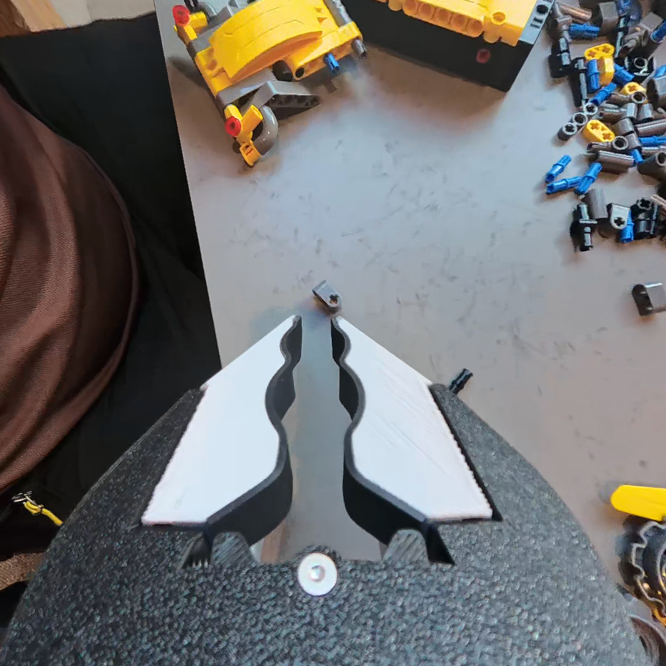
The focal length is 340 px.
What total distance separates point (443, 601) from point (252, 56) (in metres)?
0.22

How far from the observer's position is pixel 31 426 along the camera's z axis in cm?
19.7

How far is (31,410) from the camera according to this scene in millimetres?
198

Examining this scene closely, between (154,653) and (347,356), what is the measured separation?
0.266 ft

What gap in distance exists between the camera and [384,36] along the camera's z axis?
0.649ft

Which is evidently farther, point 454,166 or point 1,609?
point 1,609

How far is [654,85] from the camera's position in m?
0.19

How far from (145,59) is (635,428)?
457 millimetres

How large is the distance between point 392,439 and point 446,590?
0.03 metres

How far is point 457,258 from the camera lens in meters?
0.17

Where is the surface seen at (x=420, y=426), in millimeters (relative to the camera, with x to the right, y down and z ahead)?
(21, 23, 83)

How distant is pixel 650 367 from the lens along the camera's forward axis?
6.42 inches

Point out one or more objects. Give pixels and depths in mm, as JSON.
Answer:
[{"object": "grey table", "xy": [397, 222], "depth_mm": 180}]

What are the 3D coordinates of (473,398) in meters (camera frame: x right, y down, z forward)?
(0.065, 0.031, 0.159)

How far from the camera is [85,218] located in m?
0.23

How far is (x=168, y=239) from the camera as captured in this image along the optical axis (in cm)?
29.8

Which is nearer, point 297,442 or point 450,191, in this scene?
point 297,442

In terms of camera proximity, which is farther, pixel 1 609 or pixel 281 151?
pixel 1 609
